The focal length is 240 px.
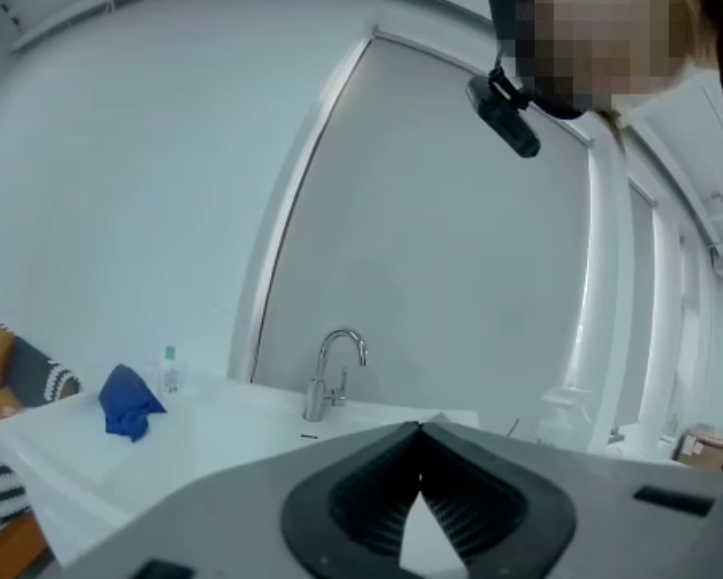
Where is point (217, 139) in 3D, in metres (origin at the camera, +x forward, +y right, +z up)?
(0.715, -0.495, 0.495)

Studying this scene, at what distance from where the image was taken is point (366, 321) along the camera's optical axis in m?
0.866

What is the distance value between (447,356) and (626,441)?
6.209 ft

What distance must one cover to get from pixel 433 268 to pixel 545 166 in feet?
3.207

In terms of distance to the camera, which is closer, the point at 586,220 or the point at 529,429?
the point at 529,429

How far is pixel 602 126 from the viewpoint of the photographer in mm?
970

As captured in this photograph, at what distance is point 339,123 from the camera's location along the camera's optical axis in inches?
37.13

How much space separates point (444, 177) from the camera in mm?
959

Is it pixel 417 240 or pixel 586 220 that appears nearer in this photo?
pixel 417 240

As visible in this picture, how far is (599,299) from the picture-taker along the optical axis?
3.056 ft

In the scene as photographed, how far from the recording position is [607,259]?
36.55 inches

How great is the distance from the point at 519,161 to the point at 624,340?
3.847 feet

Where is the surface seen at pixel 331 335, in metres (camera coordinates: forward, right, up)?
(0.600, -0.077, -0.114)

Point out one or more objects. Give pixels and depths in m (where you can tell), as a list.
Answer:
- blue cloth (128,401)
- faucet (316,397): 0.595 m

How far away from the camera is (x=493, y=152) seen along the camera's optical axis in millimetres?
1007

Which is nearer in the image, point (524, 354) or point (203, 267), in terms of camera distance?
point (203, 267)

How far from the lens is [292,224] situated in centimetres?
88.2

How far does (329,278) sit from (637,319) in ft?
6.885
